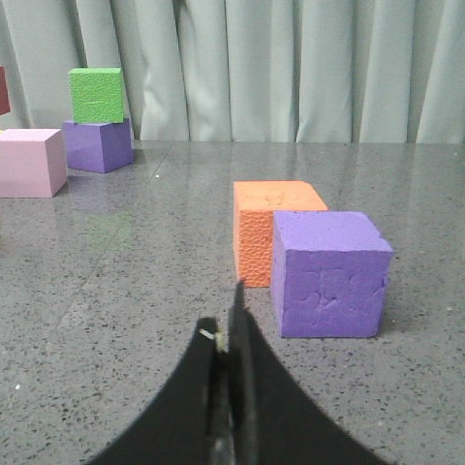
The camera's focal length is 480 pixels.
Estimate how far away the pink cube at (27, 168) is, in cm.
53.6
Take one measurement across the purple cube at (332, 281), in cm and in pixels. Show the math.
Actual span ≈ 8.0 cm
Edge pixels: (332, 211), (332, 337)
Span in pixels = 337 - 211 = 126 px
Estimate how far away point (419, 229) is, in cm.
43.9
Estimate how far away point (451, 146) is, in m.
0.733
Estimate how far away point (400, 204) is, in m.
0.497
